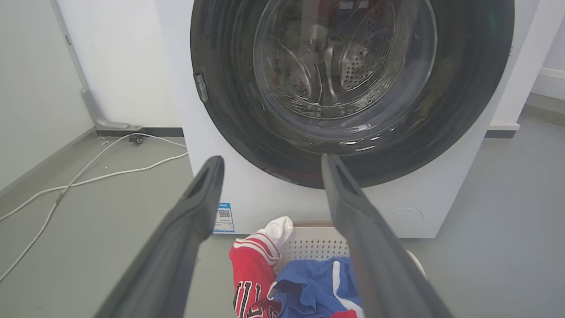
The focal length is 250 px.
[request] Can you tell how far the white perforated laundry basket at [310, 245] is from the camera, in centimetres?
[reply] 57.8 centimetres
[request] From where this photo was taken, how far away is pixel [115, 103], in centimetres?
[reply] 111.1 centimetres
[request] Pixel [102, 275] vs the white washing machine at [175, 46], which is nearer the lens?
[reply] The white washing machine at [175, 46]
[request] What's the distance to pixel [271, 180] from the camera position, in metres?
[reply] 0.563 metres
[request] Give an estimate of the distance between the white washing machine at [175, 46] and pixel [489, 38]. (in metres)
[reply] 0.492 metres
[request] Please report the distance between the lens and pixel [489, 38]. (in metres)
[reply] 0.342 metres
